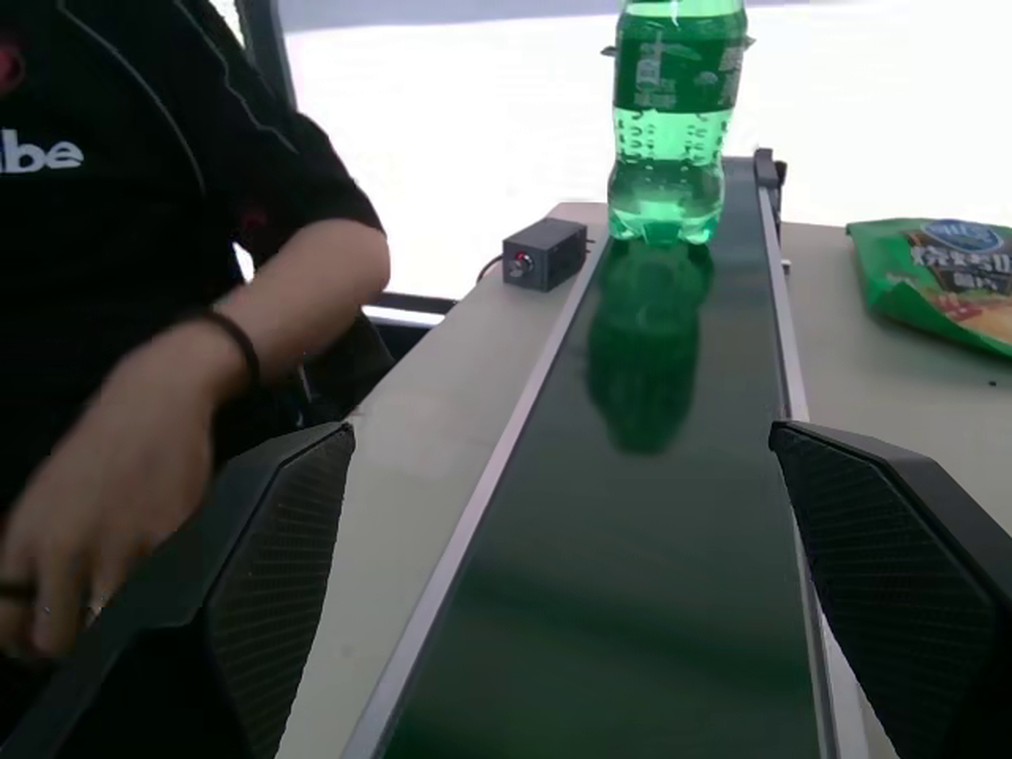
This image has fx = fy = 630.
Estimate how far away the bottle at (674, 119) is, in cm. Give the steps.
Actual size ≈ 6.0 cm
Edges: (613, 117), (729, 122)
Apparent size = √((729 - 613)² + (122 - 117)²) = 116 px
Depth = focal length × actual size / apparent size = 630 × 6.0 / 116 = 32.6 cm
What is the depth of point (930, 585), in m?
0.065
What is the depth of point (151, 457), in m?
0.318
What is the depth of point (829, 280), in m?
0.442
